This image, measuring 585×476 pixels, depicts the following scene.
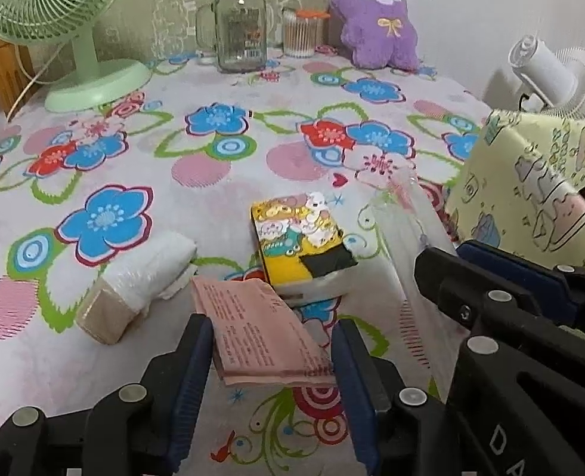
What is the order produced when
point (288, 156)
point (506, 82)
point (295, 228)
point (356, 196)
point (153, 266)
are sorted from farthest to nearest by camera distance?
point (506, 82) → point (288, 156) → point (356, 196) → point (295, 228) → point (153, 266)

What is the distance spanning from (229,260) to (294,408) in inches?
4.24

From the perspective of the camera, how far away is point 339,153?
33.6cm

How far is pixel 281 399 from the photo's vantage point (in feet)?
0.567

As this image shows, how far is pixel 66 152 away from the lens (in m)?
0.337

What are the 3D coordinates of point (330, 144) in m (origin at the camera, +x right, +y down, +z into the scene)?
(0.037, -0.090, 0.348)

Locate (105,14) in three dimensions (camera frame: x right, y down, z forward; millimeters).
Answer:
(-314, -381, 481)

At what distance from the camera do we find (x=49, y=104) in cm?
42.2

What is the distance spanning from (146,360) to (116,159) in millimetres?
225

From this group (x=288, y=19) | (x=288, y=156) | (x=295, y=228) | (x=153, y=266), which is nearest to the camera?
(x=153, y=266)

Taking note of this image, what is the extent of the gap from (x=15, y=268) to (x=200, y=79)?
36.7 centimetres

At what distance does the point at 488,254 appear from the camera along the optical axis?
0.401 feet

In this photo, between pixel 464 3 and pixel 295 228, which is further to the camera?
pixel 464 3

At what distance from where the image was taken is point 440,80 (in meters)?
0.520

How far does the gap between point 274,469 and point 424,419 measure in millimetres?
112

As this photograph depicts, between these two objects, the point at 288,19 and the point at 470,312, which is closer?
the point at 470,312

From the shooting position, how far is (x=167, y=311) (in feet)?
0.681

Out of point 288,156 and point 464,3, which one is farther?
point 464,3

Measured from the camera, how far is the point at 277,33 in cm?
58.1

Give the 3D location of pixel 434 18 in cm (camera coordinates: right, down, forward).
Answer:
(30.6, -45.5, 63.2)

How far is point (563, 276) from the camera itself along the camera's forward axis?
9.8 centimetres

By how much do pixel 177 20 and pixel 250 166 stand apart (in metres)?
0.409

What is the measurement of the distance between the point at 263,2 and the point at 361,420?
0.525 meters
